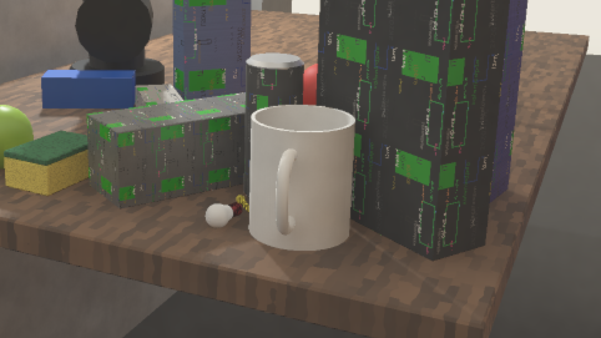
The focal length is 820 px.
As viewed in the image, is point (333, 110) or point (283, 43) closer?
point (333, 110)

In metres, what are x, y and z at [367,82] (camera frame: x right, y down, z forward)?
(0.056, -0.072, 0.694)

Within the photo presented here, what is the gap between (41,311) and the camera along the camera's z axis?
1466mm

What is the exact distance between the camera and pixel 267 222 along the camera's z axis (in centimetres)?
67.8

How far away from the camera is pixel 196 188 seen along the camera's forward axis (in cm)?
78.6

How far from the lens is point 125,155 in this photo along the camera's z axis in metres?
0.730

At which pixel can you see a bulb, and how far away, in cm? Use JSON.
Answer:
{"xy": [222, 213], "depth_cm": 70.2}

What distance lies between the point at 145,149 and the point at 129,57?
41.1cm

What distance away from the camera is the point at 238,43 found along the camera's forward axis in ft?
3.532

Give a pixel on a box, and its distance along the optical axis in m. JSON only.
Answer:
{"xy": [167, 150], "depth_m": 0.755}

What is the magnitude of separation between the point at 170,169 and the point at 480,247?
0.927 feet

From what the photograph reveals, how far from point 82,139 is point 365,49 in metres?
0.311

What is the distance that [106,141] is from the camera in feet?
2.436

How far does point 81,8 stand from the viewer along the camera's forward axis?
3.557 ft

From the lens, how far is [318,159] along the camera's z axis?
65.3 centimetres

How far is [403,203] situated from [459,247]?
0.056 meters

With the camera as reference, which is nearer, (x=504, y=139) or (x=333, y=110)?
(x=333, y=110)

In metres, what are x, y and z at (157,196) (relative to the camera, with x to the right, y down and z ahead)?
(-0.133, 0.026, 0.763)
